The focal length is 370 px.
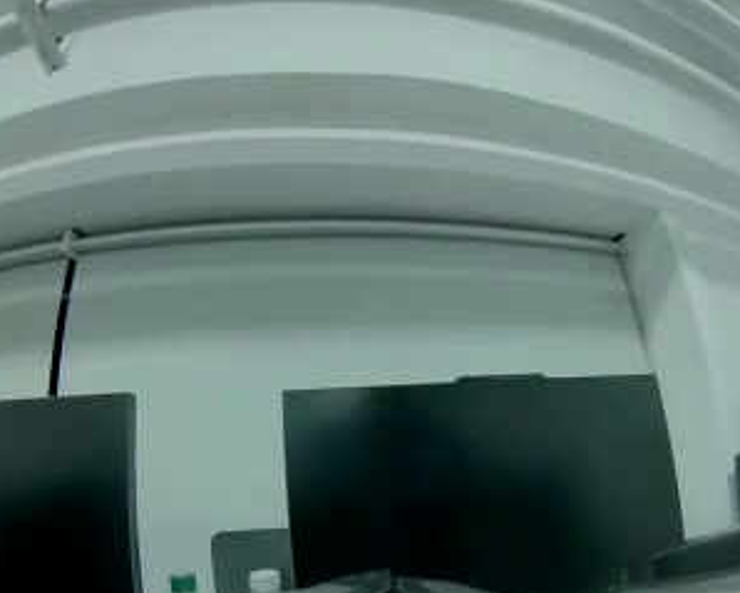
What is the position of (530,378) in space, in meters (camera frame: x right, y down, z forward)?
(0.199, 0.095, 0.434)

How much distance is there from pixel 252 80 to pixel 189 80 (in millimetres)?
150

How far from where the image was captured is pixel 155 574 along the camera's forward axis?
2.006 ft

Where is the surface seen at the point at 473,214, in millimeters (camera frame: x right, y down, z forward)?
(299, -249, 1114)

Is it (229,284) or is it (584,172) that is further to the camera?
(584,172)

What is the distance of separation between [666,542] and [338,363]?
758 mm

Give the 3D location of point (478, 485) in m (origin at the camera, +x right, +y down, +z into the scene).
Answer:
(0.119, 0.203, 0.362)

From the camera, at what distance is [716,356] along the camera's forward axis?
852 mm

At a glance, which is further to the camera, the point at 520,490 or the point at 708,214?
the point at 708,214

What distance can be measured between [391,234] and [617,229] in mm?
789

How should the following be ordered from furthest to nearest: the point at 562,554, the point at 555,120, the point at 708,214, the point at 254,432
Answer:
the point at 708,214 → the point at 555,120 → the point at 254,432 → the point at 562,554

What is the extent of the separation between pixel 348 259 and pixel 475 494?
2.548 ft

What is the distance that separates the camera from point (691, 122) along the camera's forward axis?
48.33 inches

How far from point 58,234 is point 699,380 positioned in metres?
1.865

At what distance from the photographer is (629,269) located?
1176mm

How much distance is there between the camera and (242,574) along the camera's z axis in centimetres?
43.8

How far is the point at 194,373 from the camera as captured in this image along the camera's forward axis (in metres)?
0.849

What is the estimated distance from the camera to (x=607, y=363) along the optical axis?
1026 millimetres

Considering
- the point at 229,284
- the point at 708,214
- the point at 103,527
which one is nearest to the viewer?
the point at 103,527

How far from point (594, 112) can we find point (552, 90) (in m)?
0.147

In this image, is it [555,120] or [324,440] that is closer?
[324,440]

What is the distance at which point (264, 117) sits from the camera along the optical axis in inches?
38.76

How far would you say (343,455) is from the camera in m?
0.366
